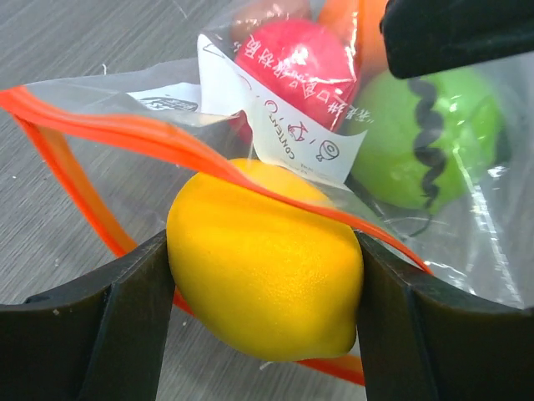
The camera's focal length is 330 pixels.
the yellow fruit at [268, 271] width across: 6.9cm
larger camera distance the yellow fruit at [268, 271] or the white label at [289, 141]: the white label
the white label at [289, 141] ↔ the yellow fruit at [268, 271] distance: 7.2cm
